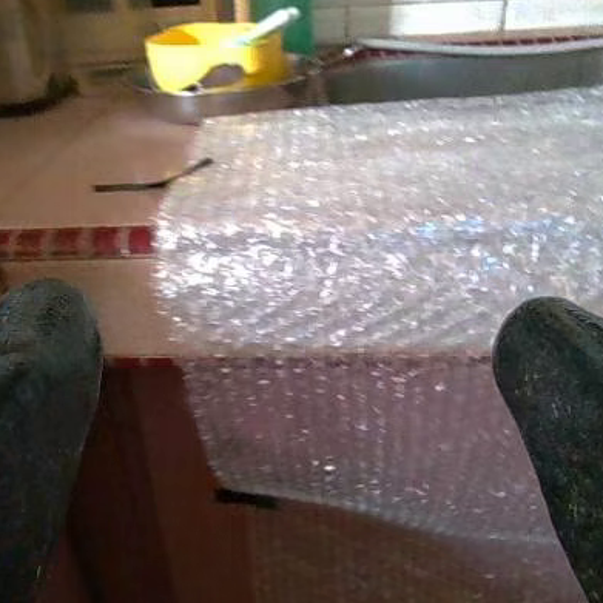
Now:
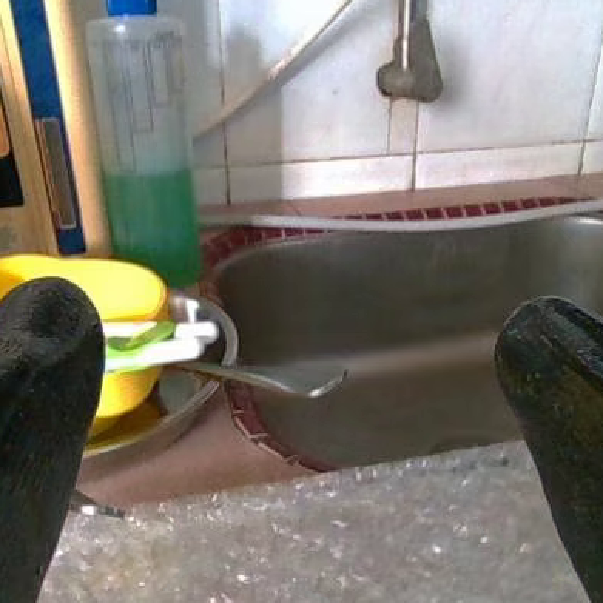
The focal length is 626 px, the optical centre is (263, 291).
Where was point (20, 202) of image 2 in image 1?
[197, 2]
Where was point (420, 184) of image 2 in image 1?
[509, 25]
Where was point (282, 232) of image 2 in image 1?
[382, 52]
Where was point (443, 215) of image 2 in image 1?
[517, 43]
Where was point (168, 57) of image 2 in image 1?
out of view
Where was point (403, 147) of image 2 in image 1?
out of view
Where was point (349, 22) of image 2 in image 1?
out of view
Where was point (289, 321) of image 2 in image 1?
hidden
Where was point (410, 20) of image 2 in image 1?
out of view
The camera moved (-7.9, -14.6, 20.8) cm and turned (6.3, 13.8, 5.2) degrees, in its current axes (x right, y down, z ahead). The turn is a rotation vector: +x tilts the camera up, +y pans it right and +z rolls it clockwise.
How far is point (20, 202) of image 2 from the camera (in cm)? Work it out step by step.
Same point in image 1: (197, 2)
Lens distortion: small
Without the rotation = (197, 2) rotated by (-6.3, -13.8, -5.2) degrees = (20, 81)
Disparity in y = 81 − 202 = -121 px
Pixels from centre = 81 − 291 = -210 px
Depth = (focal length × move down − pixels from centre × move ahead) / disparity = (626 × (-14.6) − (-210) × 20.8) / (-121) = (-9139.6 − (-4368)) / (-121) = -4771.6 / (-121) = 39.4 cm
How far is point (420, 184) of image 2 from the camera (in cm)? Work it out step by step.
Same point in image 1: (509, 25)
Lens distortion: small
Without the rotation = (509, 25) rotated by (-6.3, -13.8, -5.2) degrees = (322, 103)
Disparity in x = 322 − 420 = -98 px
Pixels from centre = 322 − 263 = 59 px
Depth = (focal length × move right − pixels from centre × move ahead) / disparity = (626 × (-7.9) − 59 × 20.8) / (-98) = (-4945.4 − 1227.2) / (-98) = -6172.6 / (-98) = 63.0 cm
